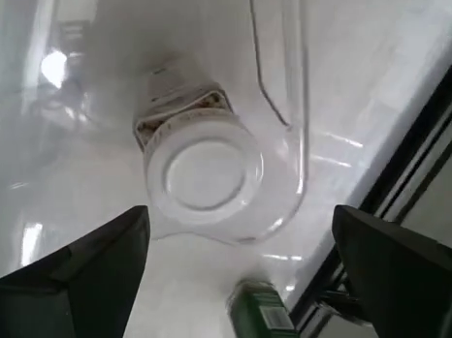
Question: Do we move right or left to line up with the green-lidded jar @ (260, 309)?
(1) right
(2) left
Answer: (1)

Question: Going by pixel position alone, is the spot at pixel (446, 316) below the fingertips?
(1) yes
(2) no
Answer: (1)

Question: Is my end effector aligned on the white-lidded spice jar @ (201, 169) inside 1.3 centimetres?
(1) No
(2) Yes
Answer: (1)

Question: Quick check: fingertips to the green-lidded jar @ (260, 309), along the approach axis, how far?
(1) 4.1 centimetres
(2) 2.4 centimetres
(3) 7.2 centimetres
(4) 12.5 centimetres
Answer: (4)

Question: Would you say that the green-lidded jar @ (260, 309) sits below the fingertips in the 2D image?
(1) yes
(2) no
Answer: (1)

